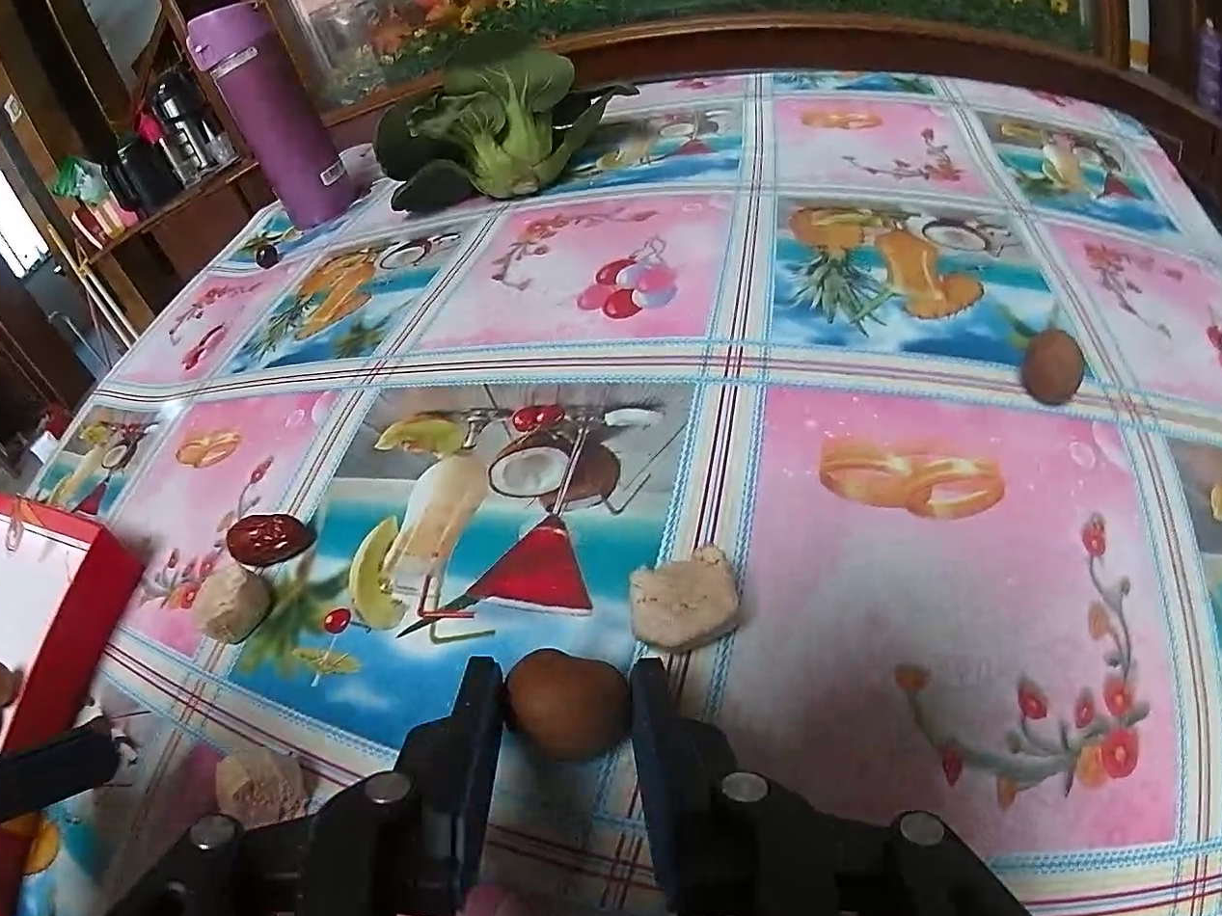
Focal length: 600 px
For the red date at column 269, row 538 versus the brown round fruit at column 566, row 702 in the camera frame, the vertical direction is up.
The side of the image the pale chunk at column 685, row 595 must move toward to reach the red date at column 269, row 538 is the left.
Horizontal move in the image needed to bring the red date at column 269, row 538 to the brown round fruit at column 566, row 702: right.
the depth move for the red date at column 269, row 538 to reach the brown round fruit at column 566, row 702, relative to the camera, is closer
